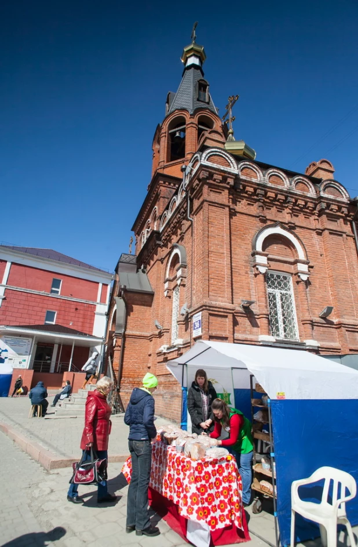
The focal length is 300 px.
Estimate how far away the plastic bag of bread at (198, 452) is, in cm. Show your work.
Endpoints: (196, 442), (196, 459)
Physical span ≈ 19.6 cm
Span in the image = 459 - 442 = 17 px
Distance from the camera = focal length * physical span / span in the image = 300 * 19.6 / 17 = 345.9 cm
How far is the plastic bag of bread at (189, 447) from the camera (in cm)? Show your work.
Endpoints: (189, 439), (187, 457)
Physical span ≈ 21.3 cm
Span in the image = sqrt((189 - 187)^2 + (457 - 439)^2) = 18 px
Distance from the camera = focal length * physical span / span in the image = 300 * 21.3 / 18 = 355.0 cm
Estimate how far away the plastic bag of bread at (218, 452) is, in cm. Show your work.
Endpoints: (205, 451), (228, 453)
Physical span ≈ 27.2 cm
Span in the image = sqrt((228 - 205)^2 + (453 - 451)^2) = 23 px
Distance from the camera = focal length * physical span / span in the image = 300 * 27.2 / 23 = 354.8 cm
